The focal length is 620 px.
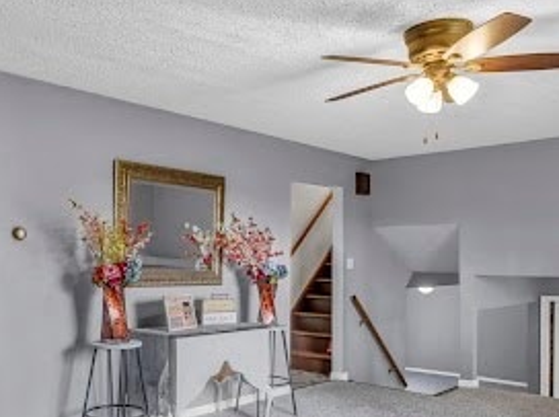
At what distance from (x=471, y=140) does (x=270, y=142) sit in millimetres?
1796

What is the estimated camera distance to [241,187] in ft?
17.1

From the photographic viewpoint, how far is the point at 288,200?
5.71 m

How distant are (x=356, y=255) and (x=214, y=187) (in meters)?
2.27

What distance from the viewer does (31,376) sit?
3511 mm

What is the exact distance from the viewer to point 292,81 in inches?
155

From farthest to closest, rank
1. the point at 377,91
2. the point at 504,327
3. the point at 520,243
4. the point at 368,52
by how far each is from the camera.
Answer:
the point at 504,327 → the point at 520,243 → the point at 377,91 → the point at 368,52

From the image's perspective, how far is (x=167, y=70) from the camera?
3.63 meters

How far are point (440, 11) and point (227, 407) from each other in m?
3.30

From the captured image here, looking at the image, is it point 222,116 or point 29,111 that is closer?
point 29,111

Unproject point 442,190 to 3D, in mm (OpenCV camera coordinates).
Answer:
(1545, -149, 6487)

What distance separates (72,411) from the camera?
372 centimetres

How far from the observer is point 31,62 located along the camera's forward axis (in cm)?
338

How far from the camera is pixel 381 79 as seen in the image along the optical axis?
3.91m

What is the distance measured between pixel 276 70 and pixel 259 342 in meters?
1.89

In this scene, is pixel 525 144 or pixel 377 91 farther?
pixel 525 144

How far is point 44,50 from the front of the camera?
3.20 m

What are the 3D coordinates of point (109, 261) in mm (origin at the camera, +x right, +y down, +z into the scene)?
(-1063, 334, 3734)

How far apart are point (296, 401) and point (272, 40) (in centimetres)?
315

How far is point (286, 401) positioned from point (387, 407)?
31.8 inches

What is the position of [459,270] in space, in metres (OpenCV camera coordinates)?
(1.72, 0.64, 6.48)

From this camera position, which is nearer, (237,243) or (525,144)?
(237,243)

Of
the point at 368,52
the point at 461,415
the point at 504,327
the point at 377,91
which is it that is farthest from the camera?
the point at 504,327
